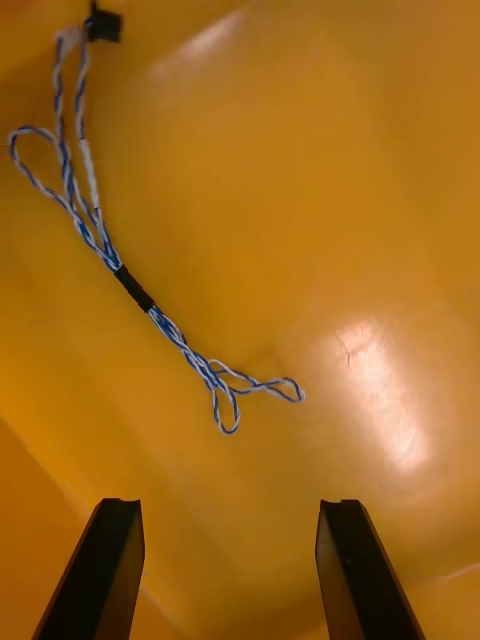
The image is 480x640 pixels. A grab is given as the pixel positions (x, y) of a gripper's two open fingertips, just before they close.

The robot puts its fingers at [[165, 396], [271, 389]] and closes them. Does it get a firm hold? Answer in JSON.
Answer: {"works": false, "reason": "slips"}

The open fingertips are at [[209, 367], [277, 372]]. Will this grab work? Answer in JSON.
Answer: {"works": false, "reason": "slips"}

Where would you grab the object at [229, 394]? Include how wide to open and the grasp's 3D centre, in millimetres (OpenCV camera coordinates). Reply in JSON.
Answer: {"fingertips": [[204, 406], [269, 413]], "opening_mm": 29, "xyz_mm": [3, 40, 173]}

